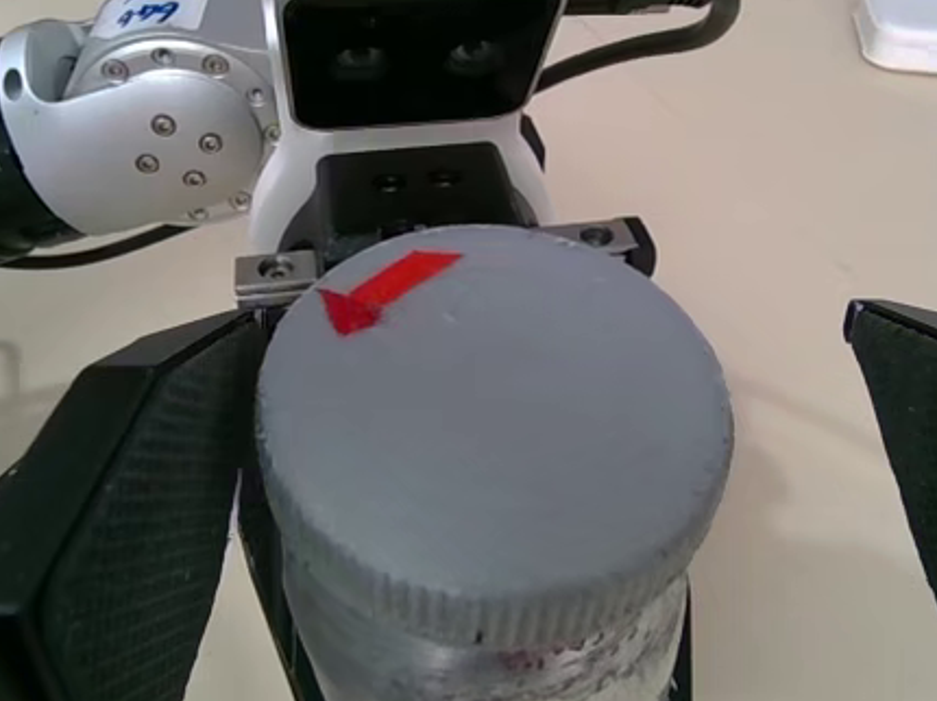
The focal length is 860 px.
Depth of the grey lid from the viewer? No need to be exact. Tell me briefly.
I'd say 8 centimetres.
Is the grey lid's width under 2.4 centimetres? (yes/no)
No
